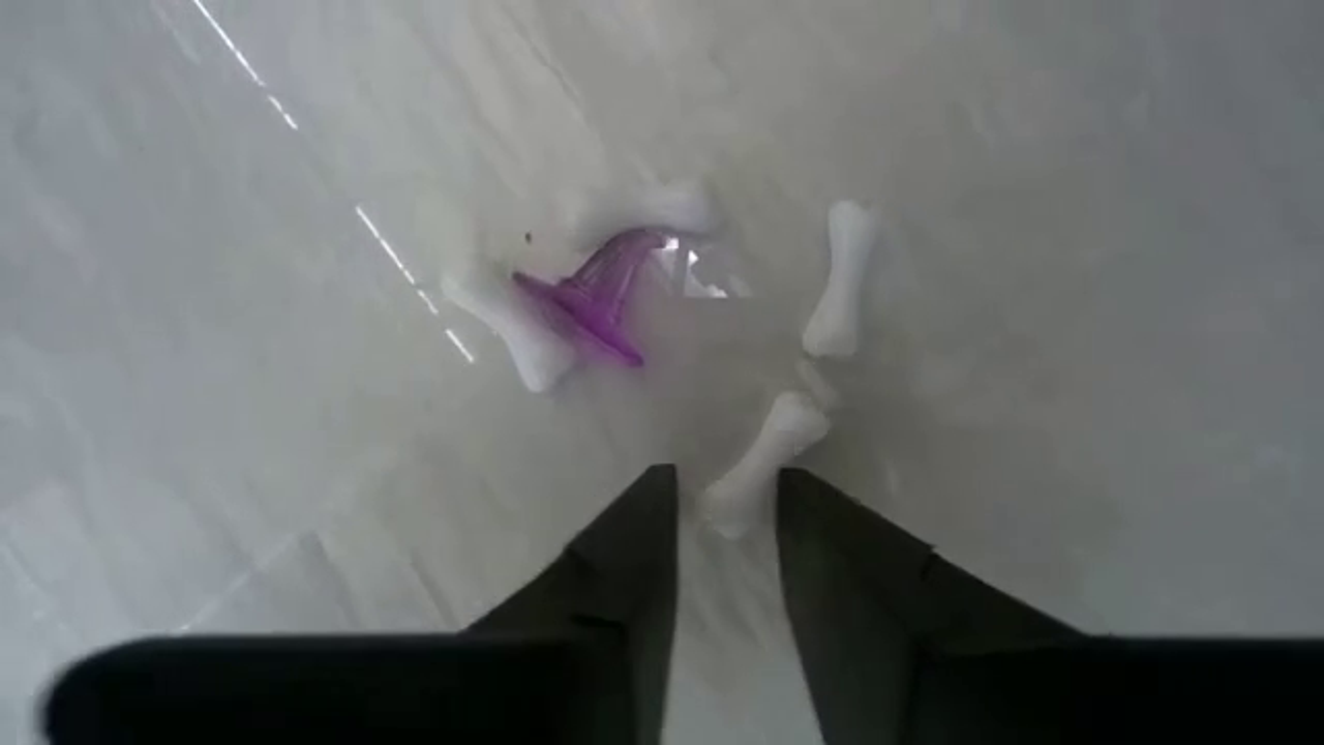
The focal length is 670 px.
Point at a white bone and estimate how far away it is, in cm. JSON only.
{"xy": [797, 425], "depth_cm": 10.9}
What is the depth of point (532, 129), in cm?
11.0
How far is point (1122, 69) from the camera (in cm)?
10.7
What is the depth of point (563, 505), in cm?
11.1
